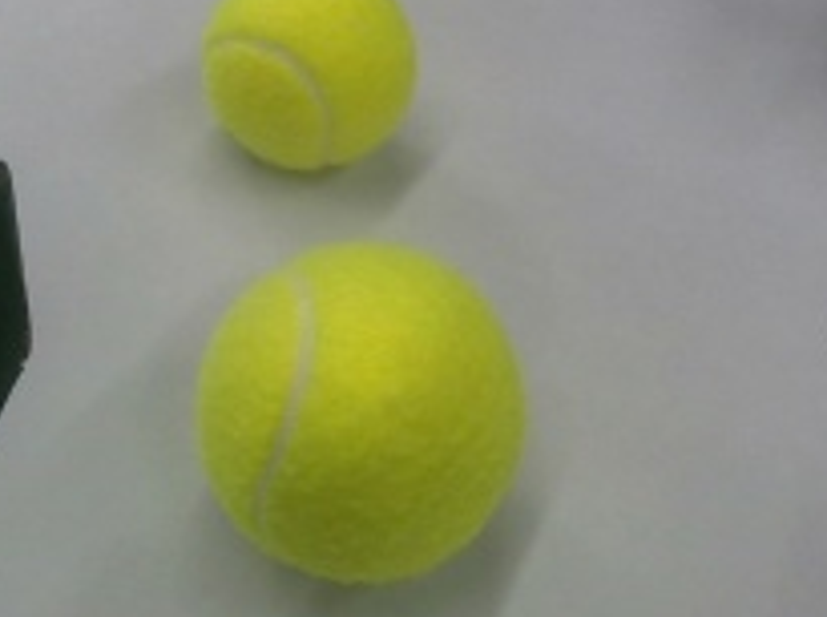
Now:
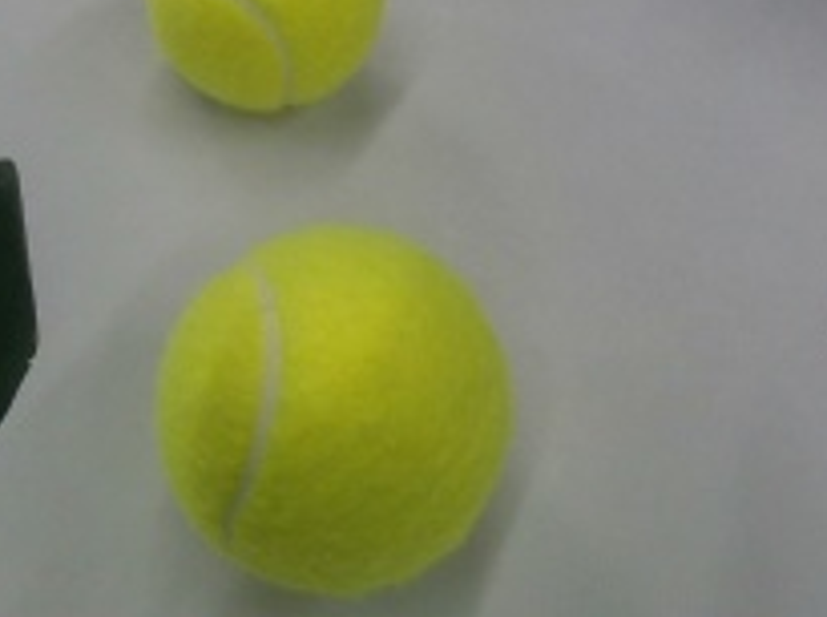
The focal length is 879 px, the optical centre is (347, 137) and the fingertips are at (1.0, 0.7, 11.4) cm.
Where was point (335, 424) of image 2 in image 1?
[360, 396]
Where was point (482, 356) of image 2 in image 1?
[497, 354]
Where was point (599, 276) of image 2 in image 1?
[614, 324]
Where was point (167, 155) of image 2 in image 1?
[212, 206]
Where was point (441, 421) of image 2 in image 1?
[457, 401]
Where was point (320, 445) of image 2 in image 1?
[346, 414]
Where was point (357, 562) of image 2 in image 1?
[376, 535]
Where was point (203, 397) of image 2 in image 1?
[241, 374]
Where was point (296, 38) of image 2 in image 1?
[336, 97]
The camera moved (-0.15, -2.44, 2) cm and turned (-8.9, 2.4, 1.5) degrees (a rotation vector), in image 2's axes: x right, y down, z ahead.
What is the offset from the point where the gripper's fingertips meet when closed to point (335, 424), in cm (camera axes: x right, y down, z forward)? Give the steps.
Same point in image 1: (360, 396)
Lens distortion: small
With the camera's turn undone = (360, 396) rotated by (8.9, -2.4, -1.5) degrees = (328, 253)
Shift in y = 253 − 424 = -171 px
Pixels from centre = 253 − 137 = 116 px
Depth = (focal length × move down − pixels from centre × move ahead) ÷ shift = (879 × (-2.44) − 116 × 2) ÷ (-171) = (-2144.76 − 232) ÷ (-171) = -2376.76 ÷ (-171) = 13.9 cm
Right of the camera = (x − centre x) × depth ÷ focal length = (335 − 347) × 13.9 ÷ 879 = -0.2 cm
Down from the camera = (y − centre y) × depth ÷ focal length = (424 − 137) × 13.9 ÷ 879 = 4.5 cm
Offset = (right, down, depth) − fingertips = (-0.2, 4.5, 13.9) − (1.0, 0.7, 11.4) = (-1.2, 3.8, 2.5) cm
Between the fingers? no
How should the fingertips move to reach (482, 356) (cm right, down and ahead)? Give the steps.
Same point in image 1: (497, 354)
Lens distortion: small
With the camera's turn undone = (497, 354) rotated by (8.9, -2.4, -1.5) degrees = (460, 209)
Shift in y = 209 − 356 = -147 px
Pixels from centre = 209 − 137 = 72 px
Depth = (focal length × move down − pixels from centre × move ahead) ÷ shift = (879 × (-2.44) − 72 × 2) ÷ (-147) = (-2144.76 − 144) ÷ (-147) = -2288.76 ÷ (-147) = 15.6 cm
Right of the camera = (x − centre x) × depth ÷ focal length = (482 − 347) × 15.6 ÷ 879 = 2.4 cm
Down from the camera = (y − centre y) × depth ÷ focal length = (356 − 137) × 15.6 ÷ 879 = 3.9 cm
Offset = (right, down, depth) − fingertips = (2.4, 3.9, 15.6) − (1.0, 0.7, 11.4) = (1.4, 3.2, 4.2) cm
Between the fingers? no
